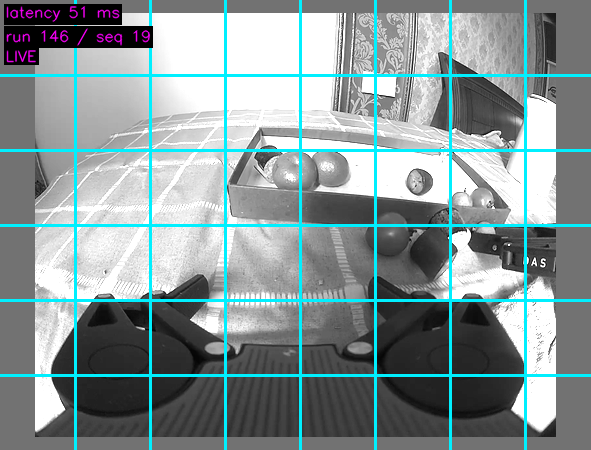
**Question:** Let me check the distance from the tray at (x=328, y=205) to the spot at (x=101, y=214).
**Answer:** 239 mm

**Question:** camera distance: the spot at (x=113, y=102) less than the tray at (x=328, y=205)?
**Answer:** No

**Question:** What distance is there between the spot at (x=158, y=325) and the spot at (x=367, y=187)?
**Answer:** 252 mm

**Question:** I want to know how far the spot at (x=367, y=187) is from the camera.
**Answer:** 270 mm

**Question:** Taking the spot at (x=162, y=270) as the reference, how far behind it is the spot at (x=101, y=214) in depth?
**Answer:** 51 mm

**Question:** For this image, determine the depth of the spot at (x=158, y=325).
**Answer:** 75 mm

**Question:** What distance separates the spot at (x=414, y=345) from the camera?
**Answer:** 56 mm

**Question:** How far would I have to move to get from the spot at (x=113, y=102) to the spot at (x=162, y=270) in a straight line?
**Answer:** 844 mm

